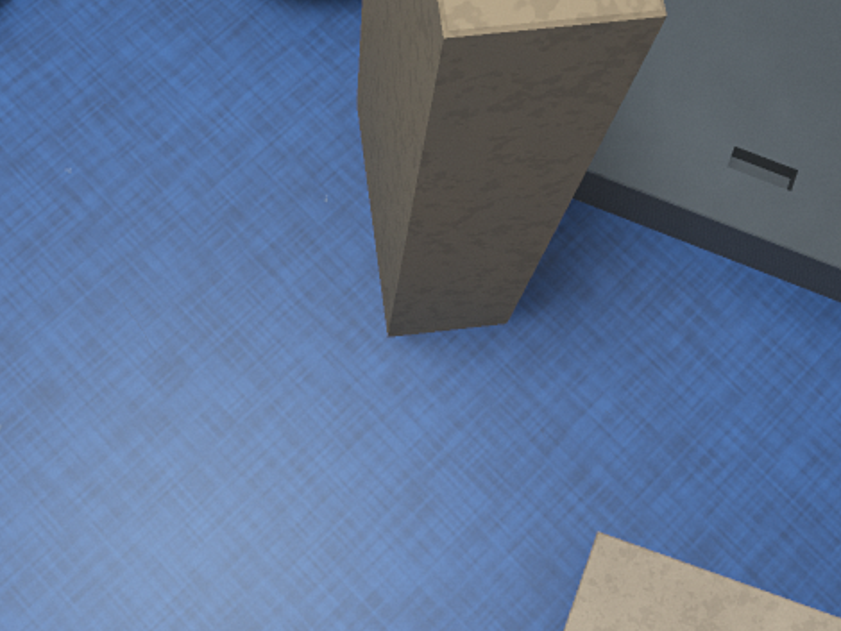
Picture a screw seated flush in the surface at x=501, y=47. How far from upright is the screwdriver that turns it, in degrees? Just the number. 90
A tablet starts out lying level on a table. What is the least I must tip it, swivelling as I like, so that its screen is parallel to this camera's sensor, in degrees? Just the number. 15
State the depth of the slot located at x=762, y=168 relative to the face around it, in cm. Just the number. 0.7
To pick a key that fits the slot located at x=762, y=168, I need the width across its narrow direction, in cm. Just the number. 0.7
